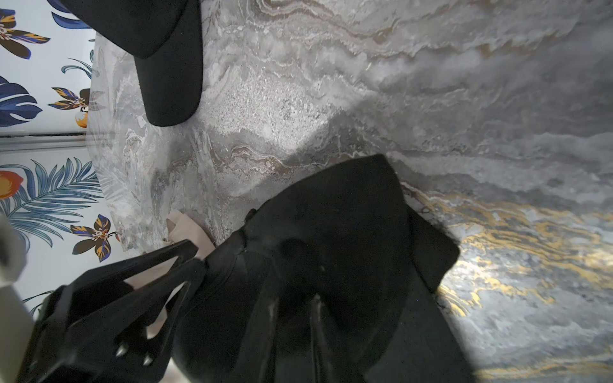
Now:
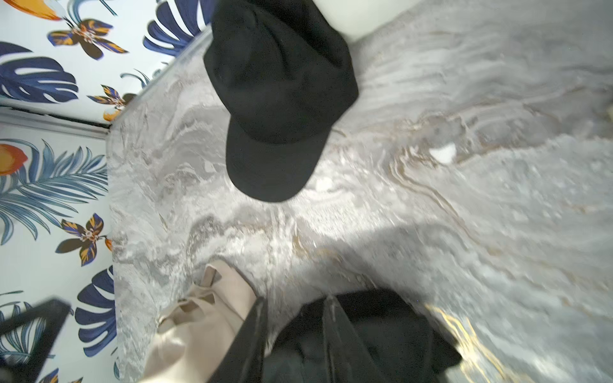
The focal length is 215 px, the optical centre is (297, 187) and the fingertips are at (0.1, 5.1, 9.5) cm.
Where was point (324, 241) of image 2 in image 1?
[231, 140]
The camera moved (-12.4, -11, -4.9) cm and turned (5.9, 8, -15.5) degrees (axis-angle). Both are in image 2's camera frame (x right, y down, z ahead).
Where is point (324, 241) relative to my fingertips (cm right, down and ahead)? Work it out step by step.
Same point in image 1: (231, 140)
Lens distortion: small
Without the rotation = (231, 140) rotated by (-5.9, -8, 15.5) degrees = (211, 140)
Shift in x = 211 - 324 = -113 px
Pixels from centre = 211 - 297 = -86 px
Depth = (focal length * move right - pixels from centre * move ahead) / shift = (215 * (-12.4) - (-86) * (-4.9)) / (-113) = (-2666 - 421.4) / (-113) = -3087.4 / (-113) = 27.3 cm
Right of the camera ≈ 3.4 cm
Down from the camera ≈ 6.4 cm
Offset = (right, down, depth) - fingertips = (3.4, 6.4, 27.3) - (0.1, 5.1, 9.5) = (3.3, 1.3, 17.8) cm
Between the fingers? no
